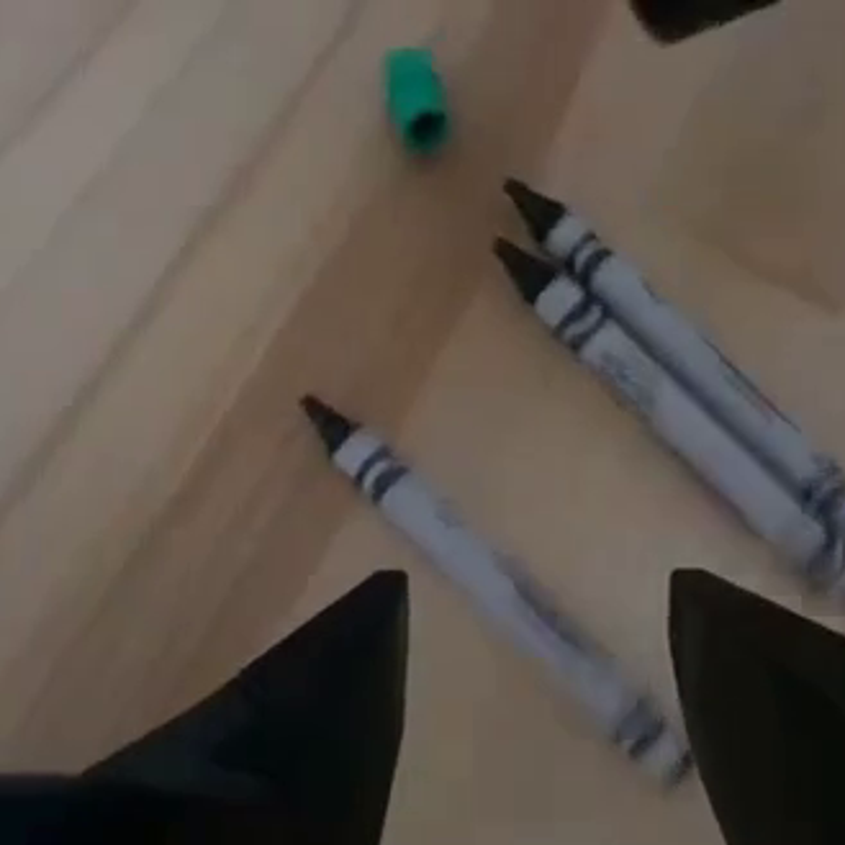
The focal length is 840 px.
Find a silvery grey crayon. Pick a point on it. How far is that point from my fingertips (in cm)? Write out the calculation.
Where the fingertips would meet: pixel (555, 615), depth ≈ 11.0 cm
Silvery grey crayon: pixel (520, 612), depth ≈ 14.4 cm
Forward = object depth − fingertip depth = 14.4 − 11.0 = 3.4 cm
Right of the fingertips ≈ -0.3 cm
Down from the fingertips ≈ 0.5 cm
Total distance = √(forward² + right² + down²) = √(3.4² + (-0.3)² + 0.5²) = 3.4 cm
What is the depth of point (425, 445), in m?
0.148
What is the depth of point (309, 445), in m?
0.146
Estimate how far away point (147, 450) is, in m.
0.143
